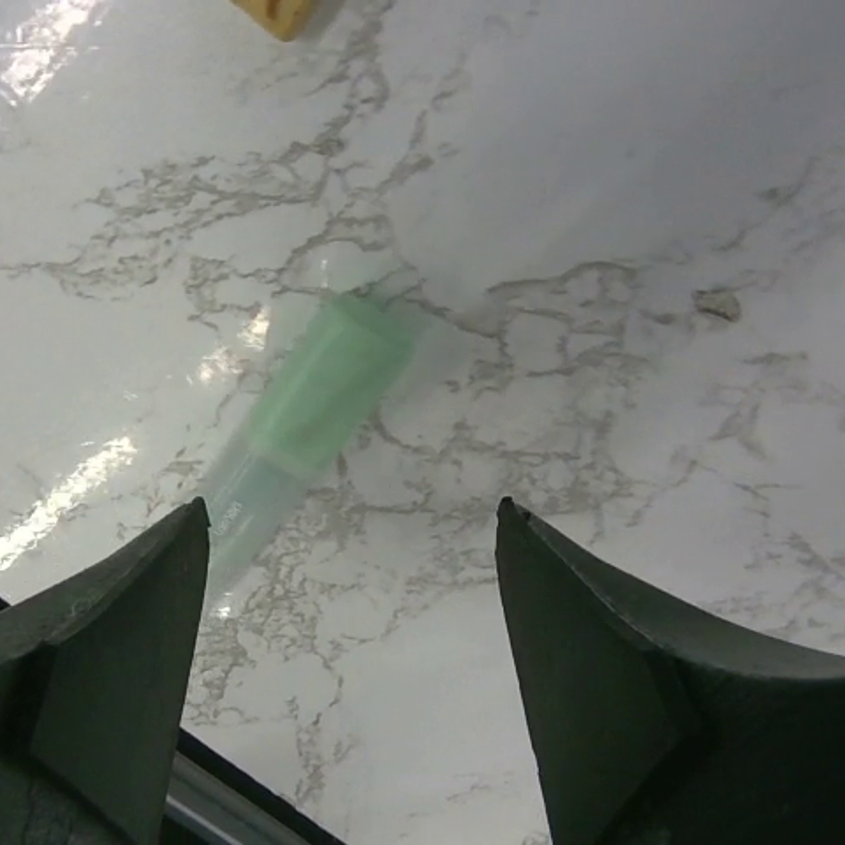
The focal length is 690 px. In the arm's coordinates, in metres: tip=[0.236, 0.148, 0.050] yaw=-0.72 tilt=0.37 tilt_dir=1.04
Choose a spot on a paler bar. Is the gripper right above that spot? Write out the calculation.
Paler bar: pixel (312, 414)
Going straight down, the gripper lands at: (362, 429)
Gap right in the picture ≈ -0.011 m
Gap up in the picture ≈ 0.014 m
Picture right, in the arm's axes = (cos(yaw), sin(yaw)) = (cos(-0.72), sin(-0.72)) = (0.752, -0.659)
Picture up, in the arm's axes = (-sin(yaw), cos(yaw)) = (0.659, 0.752)
Move = gap right · picture right + gap up · picture up = -0.011 · (0.752, -0.659) + 0.014 · (0.659, 0.752) = (0.001, 0.018) m
New position = tip + move = (0.236, 0.148) + (0.001, 0.018) = (0.237, 0.166) m
Distance to move = √(0.001² + 0.018²) = 0.018 m
Lined up (within 0.02 m)? 0.018 < 0.02, so yes
